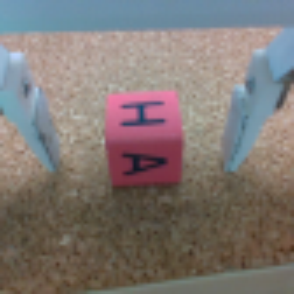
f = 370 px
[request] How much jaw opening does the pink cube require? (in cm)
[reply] The pink cube: about 3.3 cm.
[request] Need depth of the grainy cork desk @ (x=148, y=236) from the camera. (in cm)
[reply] Roughly 16.9 cm from the viewpoint.
